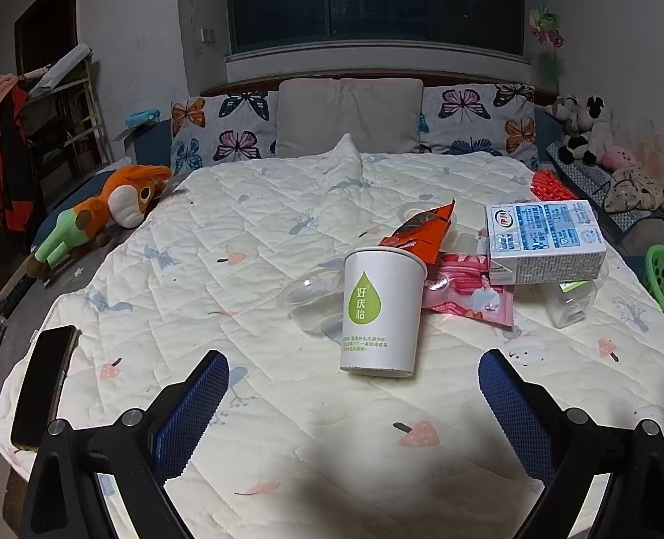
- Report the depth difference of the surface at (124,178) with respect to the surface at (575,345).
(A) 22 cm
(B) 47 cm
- A
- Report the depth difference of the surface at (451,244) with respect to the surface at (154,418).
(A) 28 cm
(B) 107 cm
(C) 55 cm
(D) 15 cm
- A
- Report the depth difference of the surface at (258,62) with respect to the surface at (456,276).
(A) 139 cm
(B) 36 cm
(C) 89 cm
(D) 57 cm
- A
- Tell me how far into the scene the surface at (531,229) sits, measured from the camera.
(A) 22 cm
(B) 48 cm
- A
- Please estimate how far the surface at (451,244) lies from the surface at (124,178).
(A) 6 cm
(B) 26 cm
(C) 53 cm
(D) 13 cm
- C
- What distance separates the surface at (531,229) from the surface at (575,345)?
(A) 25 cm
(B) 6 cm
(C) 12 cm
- C
